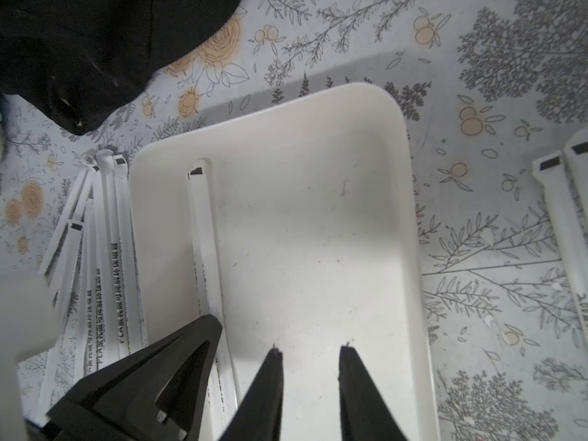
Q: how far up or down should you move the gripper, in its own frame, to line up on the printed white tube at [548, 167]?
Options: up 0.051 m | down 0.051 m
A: up 0.051 m
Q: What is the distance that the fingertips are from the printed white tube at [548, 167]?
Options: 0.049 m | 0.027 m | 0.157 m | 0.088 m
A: 0.157 m
